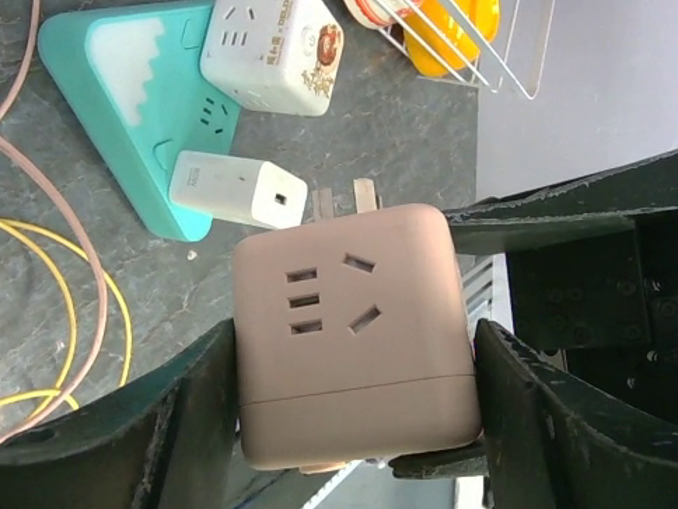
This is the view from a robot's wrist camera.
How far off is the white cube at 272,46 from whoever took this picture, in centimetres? 28.7 centimetres
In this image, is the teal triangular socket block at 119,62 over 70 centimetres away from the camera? No
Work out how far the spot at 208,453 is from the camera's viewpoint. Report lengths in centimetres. 11.0 centimetres
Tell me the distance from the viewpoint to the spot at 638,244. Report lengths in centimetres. 18.2 centimetres
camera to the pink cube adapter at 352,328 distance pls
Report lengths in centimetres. 12.6 centimetres
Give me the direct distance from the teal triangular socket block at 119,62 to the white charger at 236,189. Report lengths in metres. 0.080 metres
